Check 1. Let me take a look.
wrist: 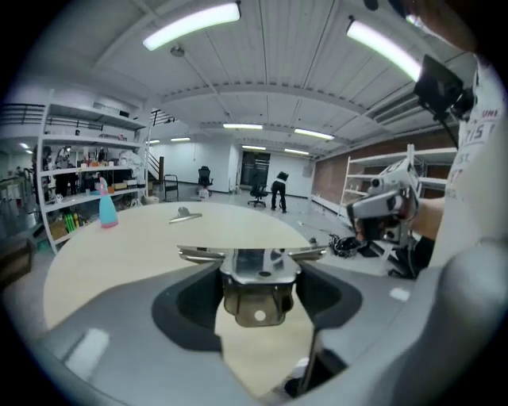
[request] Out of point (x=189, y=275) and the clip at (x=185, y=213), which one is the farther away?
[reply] the clip at (x=185, y=213)
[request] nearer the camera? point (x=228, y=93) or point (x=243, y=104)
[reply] point (x=228, y=93)
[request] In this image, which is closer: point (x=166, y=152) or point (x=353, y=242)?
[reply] point (x=353, y=242)
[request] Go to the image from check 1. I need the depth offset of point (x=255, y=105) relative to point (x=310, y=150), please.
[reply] roughly -1.92 m
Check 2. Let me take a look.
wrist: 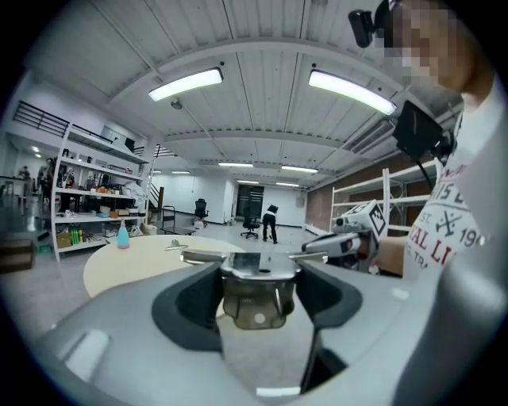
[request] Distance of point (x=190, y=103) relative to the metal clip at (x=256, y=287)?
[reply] roughly 2.74 m
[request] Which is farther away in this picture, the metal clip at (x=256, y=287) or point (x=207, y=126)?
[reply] point (x=207, y=126)
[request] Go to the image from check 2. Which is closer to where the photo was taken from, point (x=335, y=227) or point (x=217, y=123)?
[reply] point (x=335, y=227)
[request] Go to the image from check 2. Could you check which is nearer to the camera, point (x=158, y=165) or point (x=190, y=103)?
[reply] point (x=190, y=103)
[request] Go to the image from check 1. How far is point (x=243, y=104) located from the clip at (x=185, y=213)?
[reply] roughly 3.24 m
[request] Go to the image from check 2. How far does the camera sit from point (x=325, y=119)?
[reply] roughly 1.80 m
